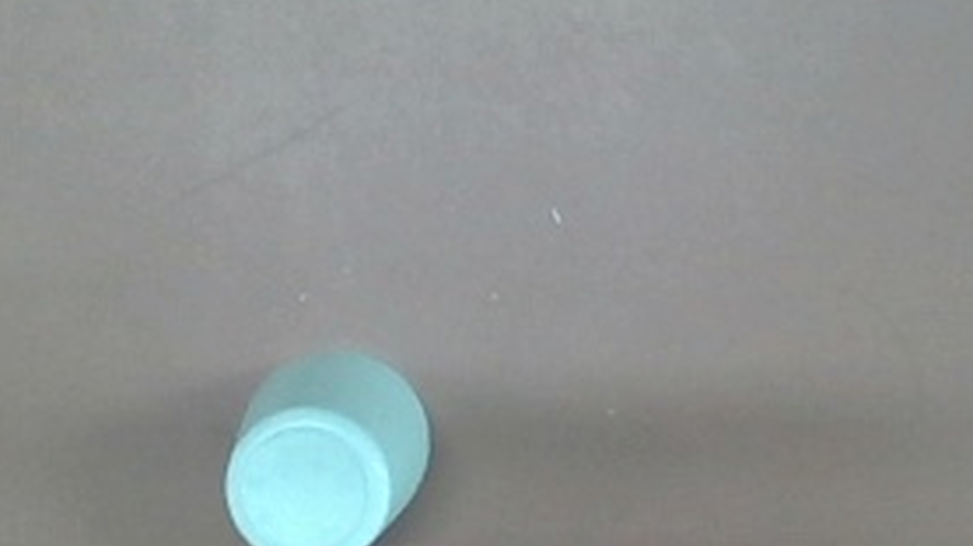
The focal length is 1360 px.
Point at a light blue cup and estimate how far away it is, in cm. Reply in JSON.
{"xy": [330, 456], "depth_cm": 45.7}
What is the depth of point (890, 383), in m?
0.533
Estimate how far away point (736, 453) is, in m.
0.538
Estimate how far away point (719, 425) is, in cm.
53.7
